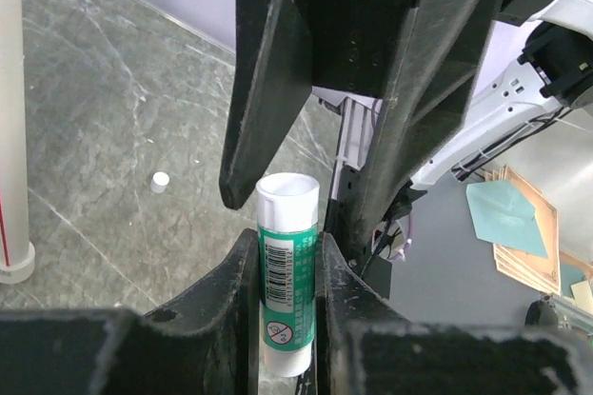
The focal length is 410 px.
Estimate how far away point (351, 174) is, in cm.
72.8
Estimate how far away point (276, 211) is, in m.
0.119
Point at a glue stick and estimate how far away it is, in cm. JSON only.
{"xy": [286, 190], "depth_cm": 12.0}
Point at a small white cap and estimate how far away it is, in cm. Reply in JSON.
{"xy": [161, 179], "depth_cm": 51.6}
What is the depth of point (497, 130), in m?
0.490
